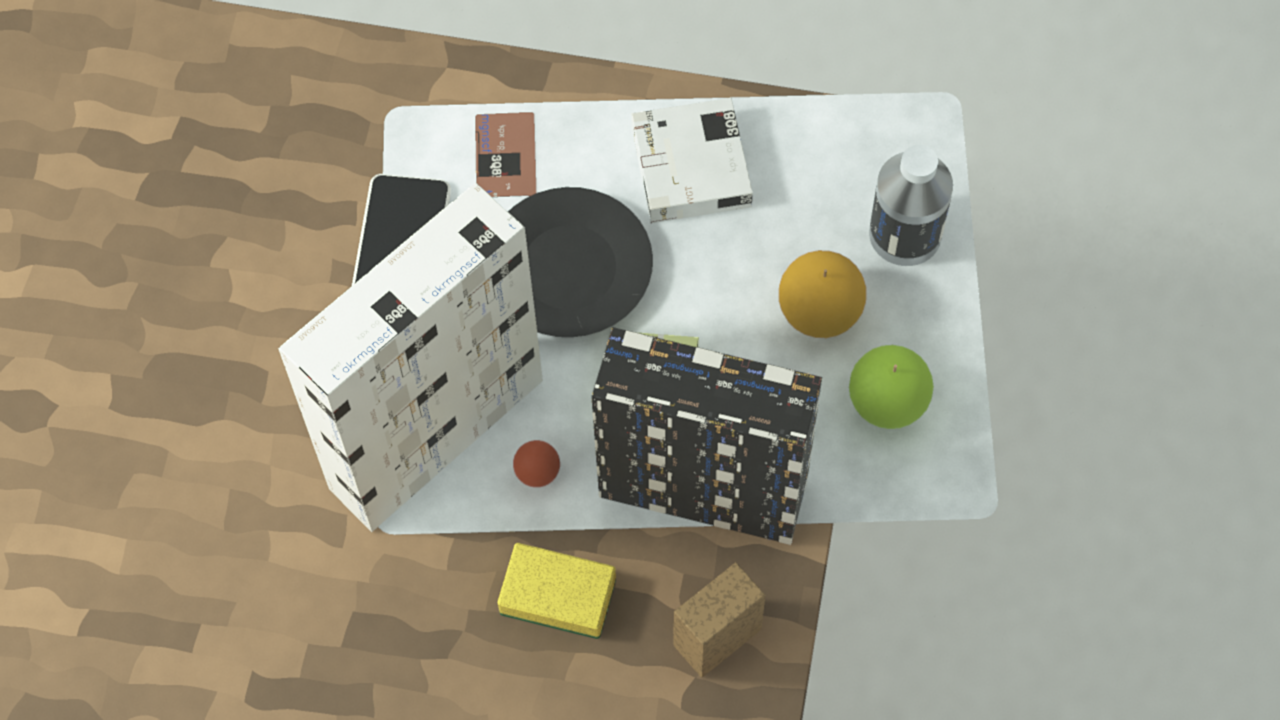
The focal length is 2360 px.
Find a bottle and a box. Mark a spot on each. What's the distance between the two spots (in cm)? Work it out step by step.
Bottle: pixel (910, 206), depth ≈ 198.4 cm
Box: pixel (418, 356), depth ≈ 179.0 cm
Gap in the image plane ≈ 41.5 cm
Depth gap = 198.4 − 179.0 = 19.4 cm
Distance = √(gap in the image plane² + depth gap²) = √(41.5² + 19.4²) = 45.8 cm
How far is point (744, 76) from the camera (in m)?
3.239
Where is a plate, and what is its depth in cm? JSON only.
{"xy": [583, 259], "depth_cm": 207.4}
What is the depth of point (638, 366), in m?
1.800
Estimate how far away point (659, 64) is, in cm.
324.9
